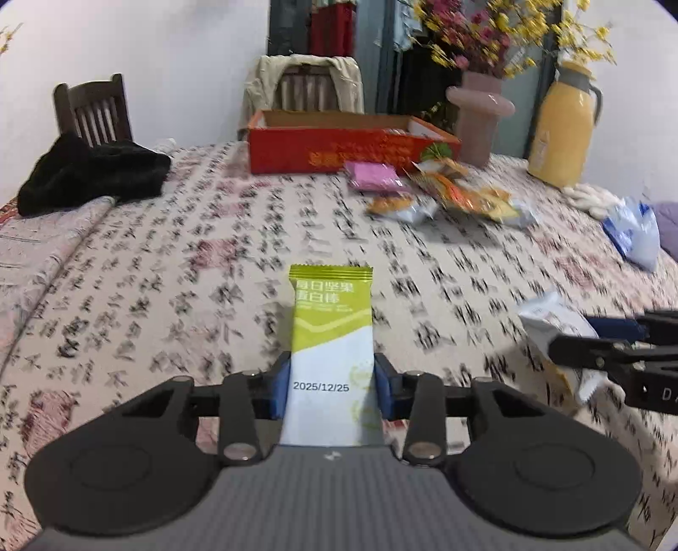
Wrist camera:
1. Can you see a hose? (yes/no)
no
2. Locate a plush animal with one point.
This image doesn't seem to have a plush animal in it.
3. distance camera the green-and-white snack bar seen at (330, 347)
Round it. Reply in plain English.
The green-and-white snack bar seen at (330, 347) sits about 15 cm away.
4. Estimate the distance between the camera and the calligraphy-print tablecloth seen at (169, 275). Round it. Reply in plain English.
Depth: 24 cm.
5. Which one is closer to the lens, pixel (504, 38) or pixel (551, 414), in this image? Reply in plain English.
pixel (551, 414)
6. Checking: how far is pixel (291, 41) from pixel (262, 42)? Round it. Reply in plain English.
Close to 18 cm.
